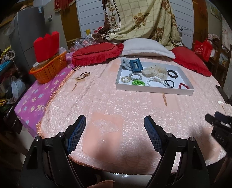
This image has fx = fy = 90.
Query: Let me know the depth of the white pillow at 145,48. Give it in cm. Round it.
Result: 51
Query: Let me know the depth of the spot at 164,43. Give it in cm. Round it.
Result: 87
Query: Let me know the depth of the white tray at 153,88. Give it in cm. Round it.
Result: 30
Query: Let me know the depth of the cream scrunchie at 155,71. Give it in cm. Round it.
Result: 36
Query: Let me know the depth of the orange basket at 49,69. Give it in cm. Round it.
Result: 44
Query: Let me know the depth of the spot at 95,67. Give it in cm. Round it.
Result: 50
